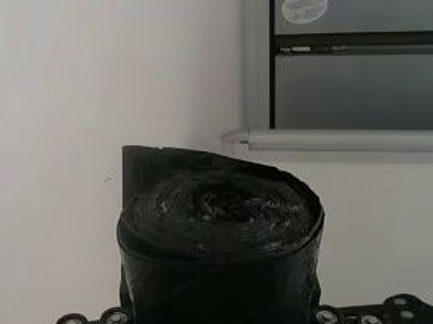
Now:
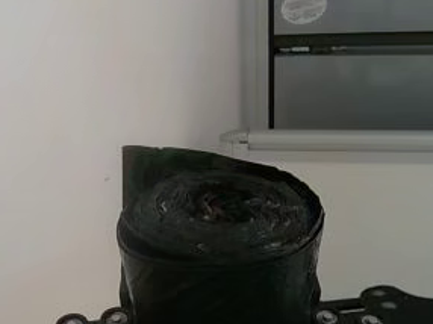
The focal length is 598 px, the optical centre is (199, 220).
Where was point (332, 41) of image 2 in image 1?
[333, 41]
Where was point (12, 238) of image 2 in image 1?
[13, 238]
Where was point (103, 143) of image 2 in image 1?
[104, 143]
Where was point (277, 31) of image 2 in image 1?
[278, 30]
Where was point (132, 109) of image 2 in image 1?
[133, 109]
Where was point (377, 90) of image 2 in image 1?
[378, 89]
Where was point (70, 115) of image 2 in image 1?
[71, 115]
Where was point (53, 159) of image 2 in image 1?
[54, 159]
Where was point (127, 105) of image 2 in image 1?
[128, 105]
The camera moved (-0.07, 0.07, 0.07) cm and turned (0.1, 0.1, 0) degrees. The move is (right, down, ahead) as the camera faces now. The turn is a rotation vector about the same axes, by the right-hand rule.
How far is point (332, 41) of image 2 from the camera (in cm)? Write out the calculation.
Same point in image 1: (333, 41)
Lens distortion: small
Without the rotation = (333, 41) rotated by (-0.1, -0.1, 0) degrees = (332, 42)
Shift in y = 42 - 41 = 1 px, too small to triangulate
Depth ~ 103.6 cm
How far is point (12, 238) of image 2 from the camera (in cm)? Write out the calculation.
Same point in image 1: (13, 238)
Lens distortion: small
Without the rotation = (13, 238) rotated by (-0.1, -0.1, 0) degrees = (12, 239)
Shift in y = 239 - 238 = 1 px, too small to triangulate
Depth ~ 40.5 cm
